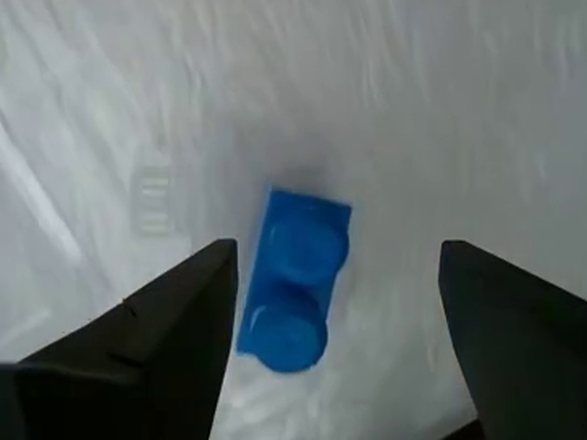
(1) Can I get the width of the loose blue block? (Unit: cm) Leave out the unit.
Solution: 3.1
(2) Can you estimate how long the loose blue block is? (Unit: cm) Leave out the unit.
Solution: 6.4
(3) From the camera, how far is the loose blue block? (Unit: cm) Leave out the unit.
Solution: 18.6
